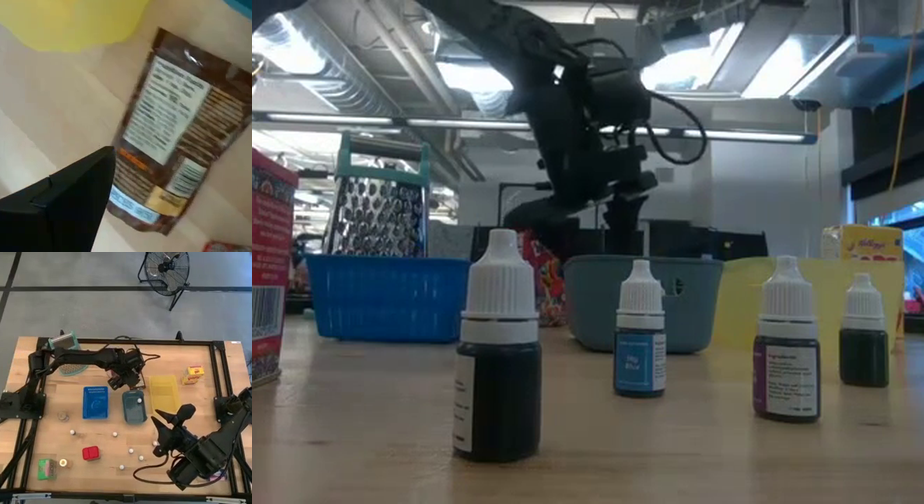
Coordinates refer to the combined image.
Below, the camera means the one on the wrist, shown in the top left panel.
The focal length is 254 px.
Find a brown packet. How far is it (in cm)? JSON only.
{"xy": [181, 134], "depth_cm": 16.8}
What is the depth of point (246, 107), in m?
0.15
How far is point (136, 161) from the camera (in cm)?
17.0
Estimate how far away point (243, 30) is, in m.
0.15
